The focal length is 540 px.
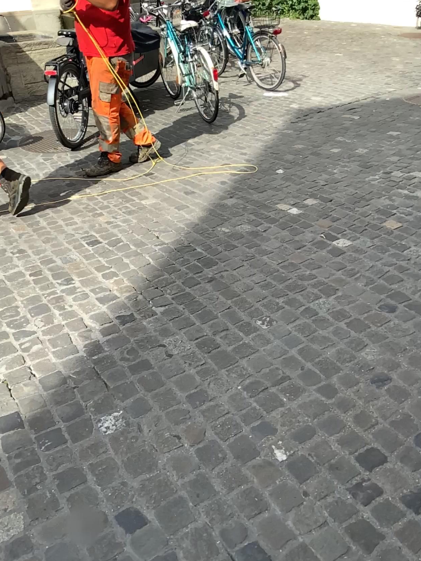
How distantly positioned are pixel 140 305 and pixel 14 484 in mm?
1063

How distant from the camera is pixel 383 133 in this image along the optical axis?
4.88m

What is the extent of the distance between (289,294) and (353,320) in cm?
34

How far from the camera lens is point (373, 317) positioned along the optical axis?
8.02 feet

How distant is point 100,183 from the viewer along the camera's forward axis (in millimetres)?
4145

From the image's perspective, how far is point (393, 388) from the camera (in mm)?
2051

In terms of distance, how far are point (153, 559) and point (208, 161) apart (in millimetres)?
3435

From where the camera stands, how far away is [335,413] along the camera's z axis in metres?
1.96

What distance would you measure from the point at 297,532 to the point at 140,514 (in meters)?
0.47

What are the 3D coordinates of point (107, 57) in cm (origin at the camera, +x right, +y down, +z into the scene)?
(-77, -167, 403)

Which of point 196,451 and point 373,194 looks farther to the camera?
point 373,194

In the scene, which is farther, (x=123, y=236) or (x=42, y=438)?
(x=123, y=236)

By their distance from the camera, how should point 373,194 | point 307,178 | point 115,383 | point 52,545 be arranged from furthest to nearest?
1. point 307,178
2. point 373,194
3. point 115,383
4. point 52,545

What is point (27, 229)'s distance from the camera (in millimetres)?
3523

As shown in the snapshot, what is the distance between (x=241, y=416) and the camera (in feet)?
6.44

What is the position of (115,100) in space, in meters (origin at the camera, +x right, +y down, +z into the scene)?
(-0.73, -1.39, 4.16)

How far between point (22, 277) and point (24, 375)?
88 cm

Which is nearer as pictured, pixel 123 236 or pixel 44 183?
pixel 123 236

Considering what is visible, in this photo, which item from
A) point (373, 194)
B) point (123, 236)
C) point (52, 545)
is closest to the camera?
point (52, 545)

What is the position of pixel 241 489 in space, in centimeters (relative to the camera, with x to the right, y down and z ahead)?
(10, 66, 169)

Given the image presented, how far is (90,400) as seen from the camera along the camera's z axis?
2058mm

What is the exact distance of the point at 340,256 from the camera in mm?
2934

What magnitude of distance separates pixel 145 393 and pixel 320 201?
80.7 inches
